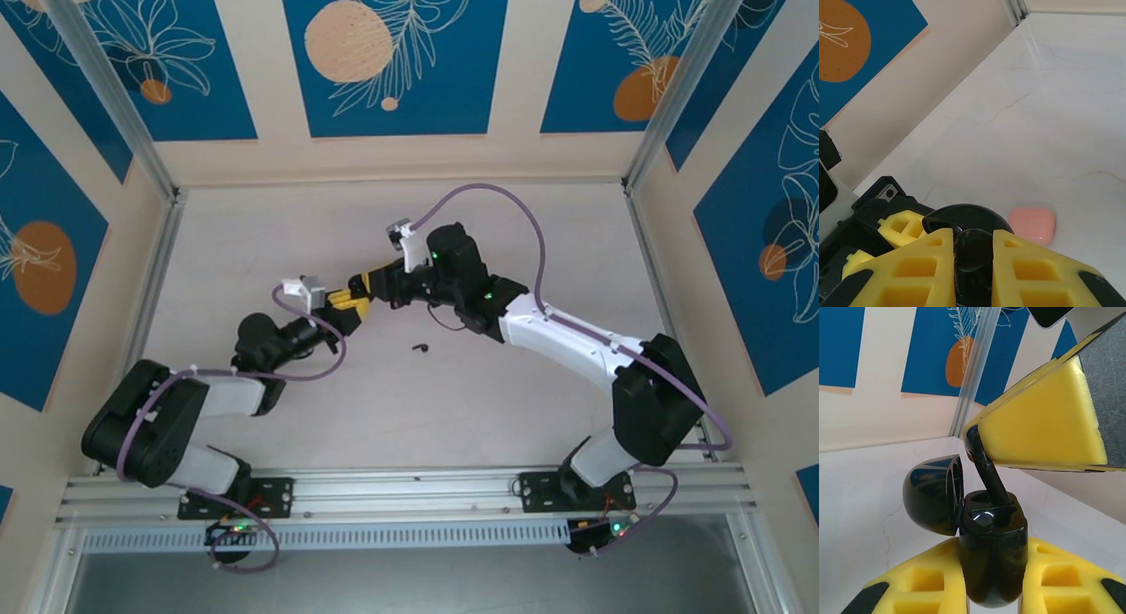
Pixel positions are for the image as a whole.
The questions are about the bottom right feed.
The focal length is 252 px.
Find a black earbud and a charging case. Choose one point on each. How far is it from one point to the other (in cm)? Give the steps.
Black earbud: pixel (989, 472), depth ≈ 8.6 cm
Charging case: pixel (994, 533), depth ≈ 6.9 cm
Difference in the image plane ≈ 1.6 cm
Depth difference = 8.6 - 6.9 = 1.7 cm
Straight-line distance = sqrt(difference in the image plane^2 + depth difference^2) = sqrt(1.6^2 + 1.7^2) = 2.3 cm
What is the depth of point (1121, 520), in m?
0.70
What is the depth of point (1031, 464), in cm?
8.4
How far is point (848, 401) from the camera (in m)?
0.54
